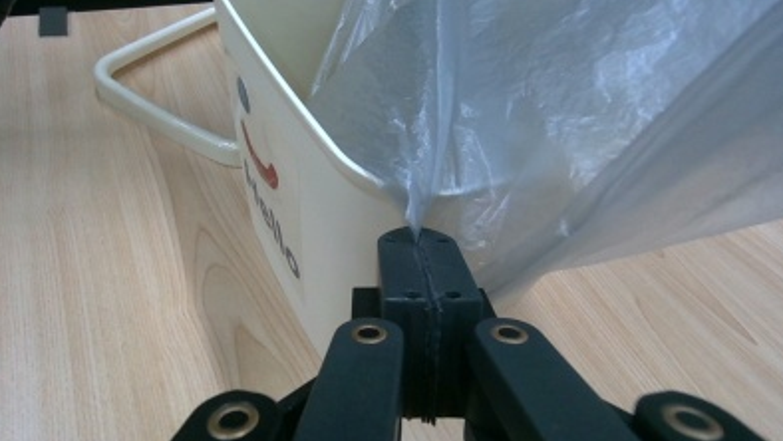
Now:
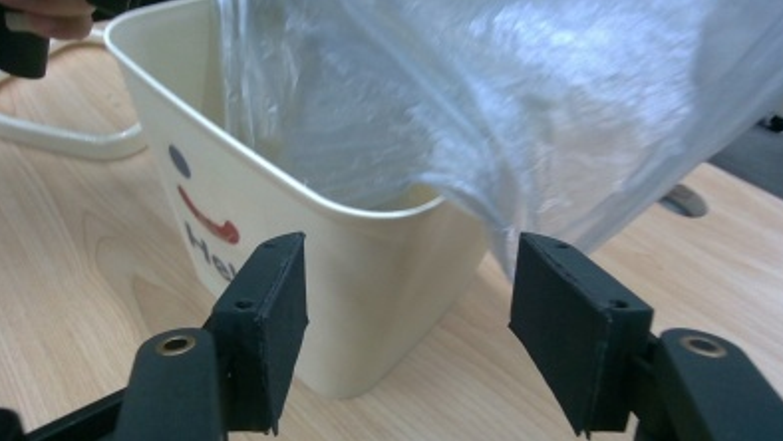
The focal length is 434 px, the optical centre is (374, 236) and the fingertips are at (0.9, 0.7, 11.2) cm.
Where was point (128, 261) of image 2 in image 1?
[235, 301]
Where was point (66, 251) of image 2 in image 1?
[174, 273]
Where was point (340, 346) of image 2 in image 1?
out of view
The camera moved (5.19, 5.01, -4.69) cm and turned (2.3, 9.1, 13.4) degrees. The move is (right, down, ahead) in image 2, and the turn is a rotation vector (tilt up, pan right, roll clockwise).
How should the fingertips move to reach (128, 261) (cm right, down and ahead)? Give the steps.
Same point in image 1: (235, 301)
Lens distortion: small
With the camera's turn undone = (235, 301) rotated by (-2.3, -9.1, -13.4) degrees = (176, 365)
Shift in y = 365 - 261 = 104 px
Pixels from centre = 365 - 236 = 129 px
Depth = (focal length * move down - pixels from centre * move ahead) / shift = (434 * 5.01 - 129 * (-4.69)) / 104 = (2174.34 - (-605.01)) / 104 = 2779.35 / 104 = 26.7 cm
Right of the camera: about -15.3 cm
Down from the camera: about 1.6 cm
From the fingertips = (right, down, depth) - fingertips = (-15.3, 1.6, 26.7) - (0.9, 0.7, 11.2) = (-16.2, 0.9, 15.5) cm
Would the fingertips close on that exact spot? no
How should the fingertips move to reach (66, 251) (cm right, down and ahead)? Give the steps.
Same point in image 1: (174, 273)
Lens distortion: small
With the camera's turn undone = (174, 273) rotated by (-2.3, -9.1, -13.4) degrees = (100, 353)
Shift in y = 353 - 251 = 102 px
Pixels from centre = 353 - 236 = 117 px
Depth = (focal length * move down - pixels from centre * move ahead) / shift = (434 * 5.01 - 117 * (-4.69)) / 102 = (2174.34 - (-548.73)) / 102 = 2723.07 / 102 = 26.7 cm
Right of the camera: about -19.2 cm
Down from the camera: about 0.9 cm
From the fingertips = (right, down, depth) - fingertips = (-19.2, 0.9, 26.7) - (0.9, 0.7, 11.2) = (-20.1, 0.2, 15.5) cm
Would the fingertips close on that exact spot? no
